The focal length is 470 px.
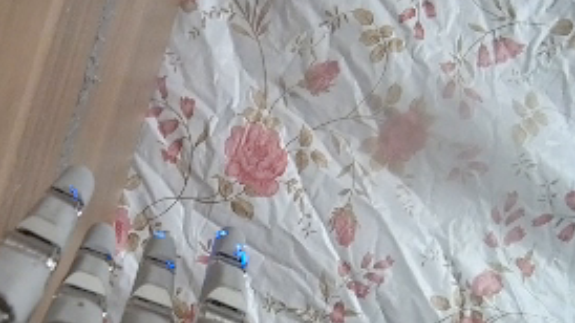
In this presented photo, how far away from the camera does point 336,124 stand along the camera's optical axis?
1.983 feet

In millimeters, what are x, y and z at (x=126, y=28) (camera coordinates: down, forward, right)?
(-92, 355, -122)

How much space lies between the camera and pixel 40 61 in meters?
0.21

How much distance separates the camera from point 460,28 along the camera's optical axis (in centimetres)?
63.5

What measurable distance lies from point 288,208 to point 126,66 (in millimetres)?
262

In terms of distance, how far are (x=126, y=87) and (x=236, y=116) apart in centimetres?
18.9

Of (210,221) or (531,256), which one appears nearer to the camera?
(210,221)

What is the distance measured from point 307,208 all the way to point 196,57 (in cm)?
21.3

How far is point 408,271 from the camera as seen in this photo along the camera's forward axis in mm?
591

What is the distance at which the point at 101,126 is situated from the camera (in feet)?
1.15

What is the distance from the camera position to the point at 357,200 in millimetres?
595

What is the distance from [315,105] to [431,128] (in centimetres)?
13.8

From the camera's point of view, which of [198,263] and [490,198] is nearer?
[198,263]

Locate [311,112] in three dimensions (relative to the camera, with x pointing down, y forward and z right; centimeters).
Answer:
(-5.1, 60.1, 2.4)

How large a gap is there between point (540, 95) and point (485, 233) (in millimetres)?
161

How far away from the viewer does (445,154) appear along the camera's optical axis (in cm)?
62.1

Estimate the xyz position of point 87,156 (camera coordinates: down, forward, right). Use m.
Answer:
(-0.005, 0.331, -0.148)

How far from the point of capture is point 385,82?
61.1 centimetres

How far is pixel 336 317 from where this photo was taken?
56.8 cm

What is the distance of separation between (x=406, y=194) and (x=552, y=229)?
18.0cm

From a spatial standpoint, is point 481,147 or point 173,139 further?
point 481,147
